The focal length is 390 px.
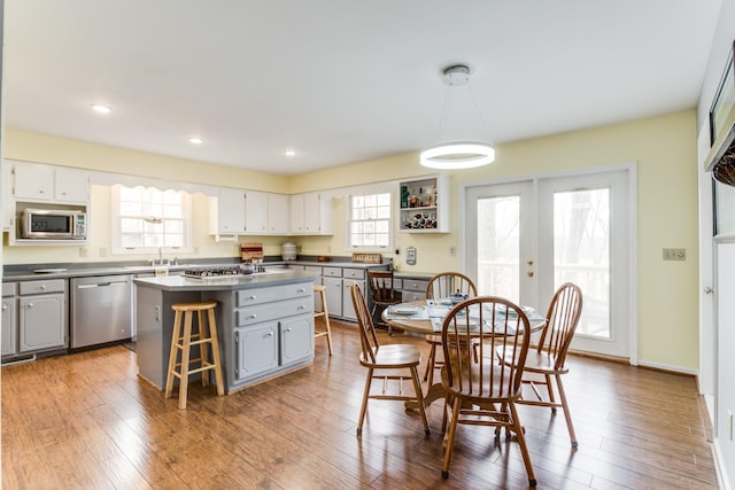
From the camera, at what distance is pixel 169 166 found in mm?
5277

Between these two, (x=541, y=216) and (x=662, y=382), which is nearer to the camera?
(x=662, y=382)

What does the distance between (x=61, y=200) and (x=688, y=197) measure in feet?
20.9

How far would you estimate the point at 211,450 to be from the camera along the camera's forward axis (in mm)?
2297

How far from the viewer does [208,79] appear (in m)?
2.93

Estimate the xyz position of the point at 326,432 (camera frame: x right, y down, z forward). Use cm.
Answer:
(-26, 120, 250)

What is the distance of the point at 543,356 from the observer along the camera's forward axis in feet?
8.53

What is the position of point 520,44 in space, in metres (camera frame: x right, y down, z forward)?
(0.95, -1.25, 2.43)

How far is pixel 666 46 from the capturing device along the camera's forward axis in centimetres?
244

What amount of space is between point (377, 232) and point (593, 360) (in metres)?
3.22

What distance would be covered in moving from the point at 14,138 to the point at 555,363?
17.9 feet

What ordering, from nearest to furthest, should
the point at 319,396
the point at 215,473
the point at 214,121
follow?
the point at 215,473, the point at 319,396, the point at 214,121

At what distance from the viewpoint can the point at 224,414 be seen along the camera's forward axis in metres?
2.73

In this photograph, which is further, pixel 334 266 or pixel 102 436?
pixel 334 266

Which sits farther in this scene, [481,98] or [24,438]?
[481,98]

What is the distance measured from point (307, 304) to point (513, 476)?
7.24ft

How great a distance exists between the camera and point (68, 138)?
4383mm

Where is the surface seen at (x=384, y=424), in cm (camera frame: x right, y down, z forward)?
(11, 119, 260)

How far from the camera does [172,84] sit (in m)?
3.00

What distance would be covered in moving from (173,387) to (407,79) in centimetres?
309

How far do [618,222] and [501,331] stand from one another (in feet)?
8.33

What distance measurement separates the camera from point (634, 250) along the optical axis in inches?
147

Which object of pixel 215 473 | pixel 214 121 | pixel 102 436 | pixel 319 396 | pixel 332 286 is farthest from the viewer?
pixel 332 286
